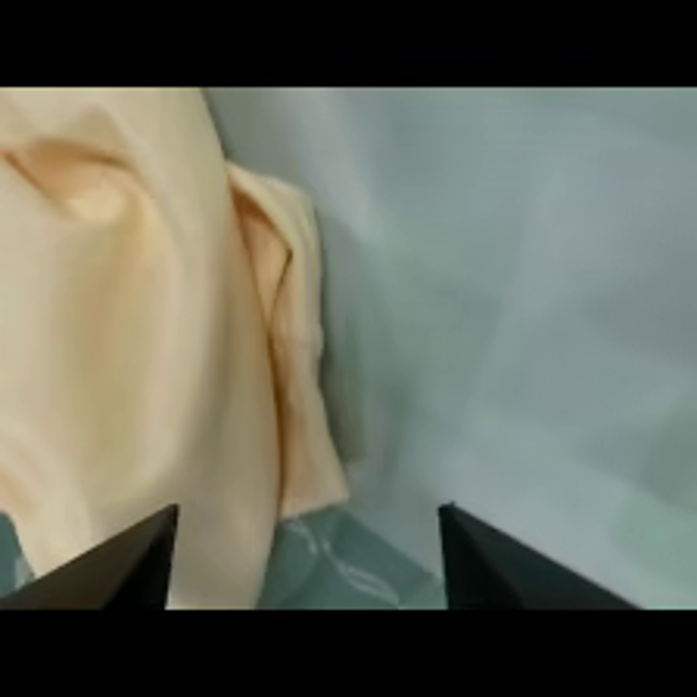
Work out how much farther the point at (430, 577) lies from the camera than the point at (633, 542) does. Measure in millimetres. Digits only.
Answer: 47
Work out how much farther the point at (76, 160) lies from the camera than the point at (527, 415) does. Measure in millimetres. Digits only.
Answer: 34
what is distance between the point at (430, 577) and the point at (536, 353)
Measure in millimetres. Digits only.
Answer: 79
how far away is the point at (399, 194) from the camera in this shot
Measure in millimetres. Digits only.
Answer: 164
How far is the point at (424, 250) from me, looking through this camera (millimetres)? Digits only.
Answer: 165
What depth does the camera see the point at (536, 353) at (millimetres)? Digits only.
Answer: 155
Between the point at (399, 194) and the point at (527, 415), how far is it (millimetres)? Digits only.
Answer: 58
